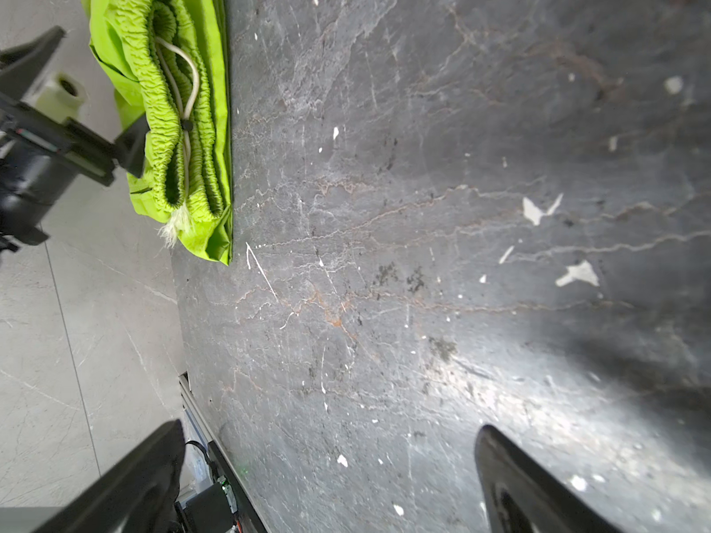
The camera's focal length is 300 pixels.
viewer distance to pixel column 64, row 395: 51.7 cm
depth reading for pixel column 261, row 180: 24.5 cm
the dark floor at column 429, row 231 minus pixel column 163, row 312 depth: -48.1 cm
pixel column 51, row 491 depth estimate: 52.5 cm
